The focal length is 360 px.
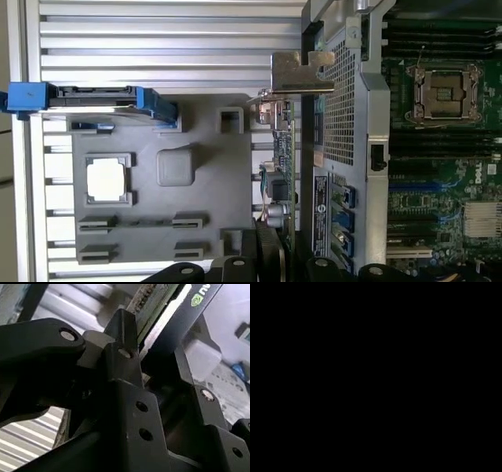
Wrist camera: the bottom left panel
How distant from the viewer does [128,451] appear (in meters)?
0.074

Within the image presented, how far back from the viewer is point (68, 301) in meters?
0.391

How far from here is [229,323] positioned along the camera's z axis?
1.266ft

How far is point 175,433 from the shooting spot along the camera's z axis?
4.57 inches

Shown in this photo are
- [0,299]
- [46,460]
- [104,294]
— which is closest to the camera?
[46,460]

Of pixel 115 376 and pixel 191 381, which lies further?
pixel 191 381

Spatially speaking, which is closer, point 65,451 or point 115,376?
point 65,451

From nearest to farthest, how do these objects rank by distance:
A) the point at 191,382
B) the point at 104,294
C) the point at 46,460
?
the point at 46,460 → the point at 191,382 → the point at 104,294

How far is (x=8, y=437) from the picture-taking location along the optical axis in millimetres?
503

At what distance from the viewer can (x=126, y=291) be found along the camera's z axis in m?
0.375

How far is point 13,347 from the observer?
0.090 m

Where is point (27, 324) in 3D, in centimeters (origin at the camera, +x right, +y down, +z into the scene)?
(-2.8, -1.5, 10.2)

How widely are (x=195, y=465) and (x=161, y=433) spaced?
1.4cm

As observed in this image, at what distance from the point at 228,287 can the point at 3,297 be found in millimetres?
226

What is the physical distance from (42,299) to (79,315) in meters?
0.044

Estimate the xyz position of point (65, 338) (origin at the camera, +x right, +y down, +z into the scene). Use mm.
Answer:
(-18, -12, 106)

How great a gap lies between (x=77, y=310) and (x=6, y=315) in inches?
3.90

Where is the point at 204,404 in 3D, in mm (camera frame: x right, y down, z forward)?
(25, 8, 114)

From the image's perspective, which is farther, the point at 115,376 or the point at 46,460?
the point at 115,376

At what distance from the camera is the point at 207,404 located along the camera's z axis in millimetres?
115

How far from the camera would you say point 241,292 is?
0.367 m

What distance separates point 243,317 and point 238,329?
0.014m

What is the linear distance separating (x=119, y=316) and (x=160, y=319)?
19mm
